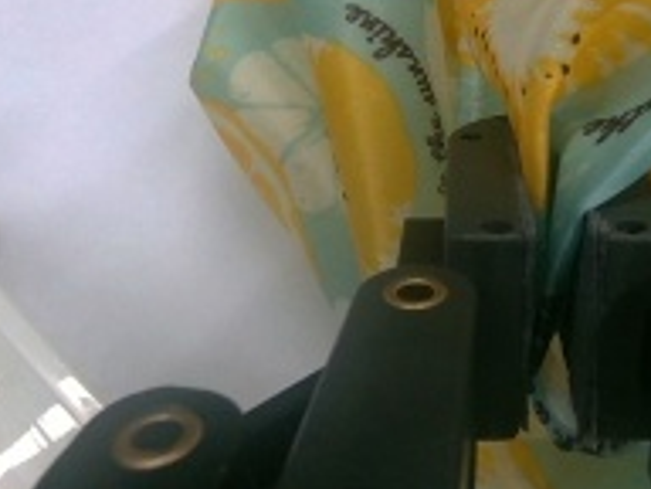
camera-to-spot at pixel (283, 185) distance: 152 mm
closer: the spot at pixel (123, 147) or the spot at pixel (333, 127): the spot at pixel (333, 127)
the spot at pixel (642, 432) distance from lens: 83 mm
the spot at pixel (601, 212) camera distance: 84 mm
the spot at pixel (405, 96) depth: 122 mm
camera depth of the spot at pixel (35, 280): 182 mm
